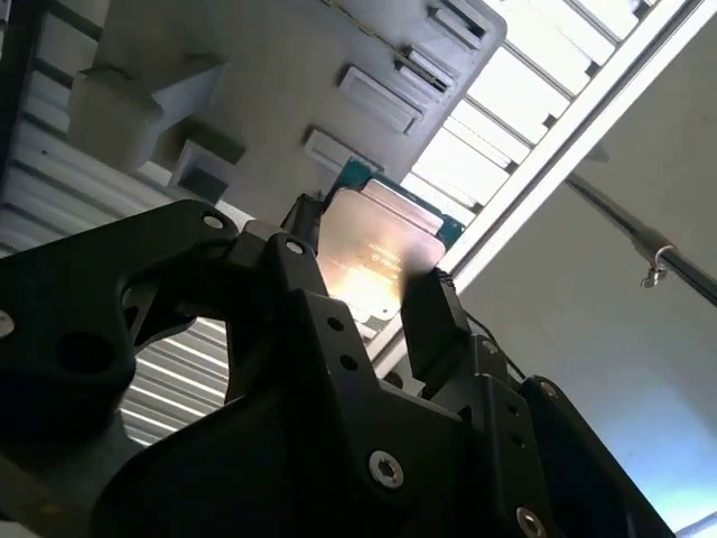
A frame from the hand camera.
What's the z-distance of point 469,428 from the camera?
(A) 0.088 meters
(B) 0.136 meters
A

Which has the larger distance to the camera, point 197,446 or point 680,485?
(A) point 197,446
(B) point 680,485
B

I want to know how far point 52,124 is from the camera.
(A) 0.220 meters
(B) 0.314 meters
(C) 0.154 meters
B

